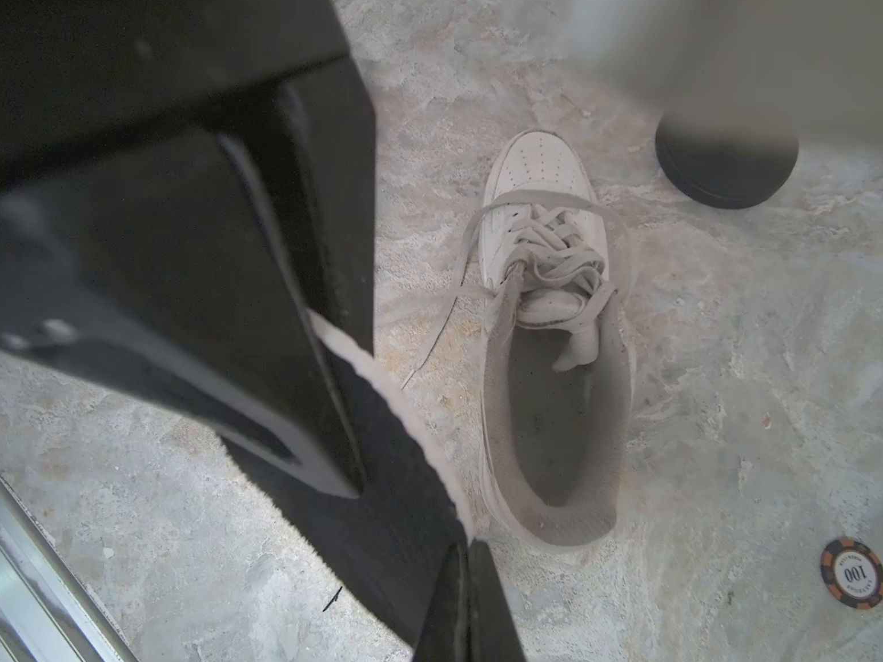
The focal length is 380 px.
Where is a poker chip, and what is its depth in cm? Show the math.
Location: (854, 573)
Opposite edges: (829, 590), (877, 556)
Apparent size = sqrt((877 - 829)^2 + (590 - 556)^2) = 59 px
Actual size: about 4.2 cm
Distance from the camera = focal length * actual size / apparent size = 380 * 4.2 / 59 = 27.1 cm
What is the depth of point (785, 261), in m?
0.325
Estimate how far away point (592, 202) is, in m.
0.304
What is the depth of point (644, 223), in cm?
33.7
